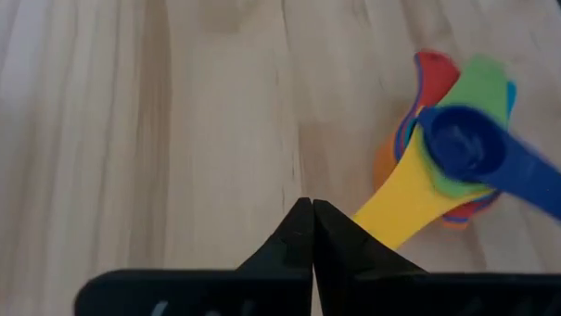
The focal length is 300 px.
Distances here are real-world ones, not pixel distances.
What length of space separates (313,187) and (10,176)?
23.8cm

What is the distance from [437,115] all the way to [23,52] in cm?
35.2

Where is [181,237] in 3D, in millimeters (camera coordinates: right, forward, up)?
(-75, 229, -61)

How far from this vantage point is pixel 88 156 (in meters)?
0.246

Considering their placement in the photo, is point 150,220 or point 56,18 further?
point 56,18

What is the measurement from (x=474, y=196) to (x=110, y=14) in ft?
1.154

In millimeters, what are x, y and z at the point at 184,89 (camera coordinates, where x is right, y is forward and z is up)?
(-86, 275, 62)

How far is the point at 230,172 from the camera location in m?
0.250

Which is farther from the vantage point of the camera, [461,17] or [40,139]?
[461,17]

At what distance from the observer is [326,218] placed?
0.084 meters

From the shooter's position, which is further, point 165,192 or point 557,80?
point 557,80

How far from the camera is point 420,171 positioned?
0.616ft

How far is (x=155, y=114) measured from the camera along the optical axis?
10.38 inches

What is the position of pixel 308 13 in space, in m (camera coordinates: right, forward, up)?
(0.030, 0.317, 0.153)

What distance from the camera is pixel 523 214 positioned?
0.254 m

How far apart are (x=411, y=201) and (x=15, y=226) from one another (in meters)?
0.281

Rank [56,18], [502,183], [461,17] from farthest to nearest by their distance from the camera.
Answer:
[461,17]
[56,18]
[502,183]

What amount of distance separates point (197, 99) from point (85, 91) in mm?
97

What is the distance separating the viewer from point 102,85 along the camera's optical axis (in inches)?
10.63

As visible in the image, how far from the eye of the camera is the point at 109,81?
27.2 centimetres

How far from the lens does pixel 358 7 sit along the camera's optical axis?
1.070ft

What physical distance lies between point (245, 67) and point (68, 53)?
16.2 centimetres

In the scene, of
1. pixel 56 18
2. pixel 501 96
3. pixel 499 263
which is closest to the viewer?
pixel 501 96
